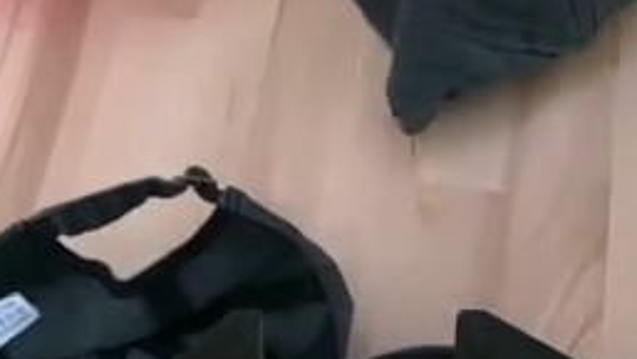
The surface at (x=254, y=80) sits 44.8 centimetres from the camera.
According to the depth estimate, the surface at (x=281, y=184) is 42.3 centimetres from the camera.
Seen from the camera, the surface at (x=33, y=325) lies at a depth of 36.3 centimetres.
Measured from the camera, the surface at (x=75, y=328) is 36.4 centimetres away.
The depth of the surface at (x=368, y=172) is 42.0 centimetres.
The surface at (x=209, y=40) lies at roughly 46.1 centimetres from the camera.
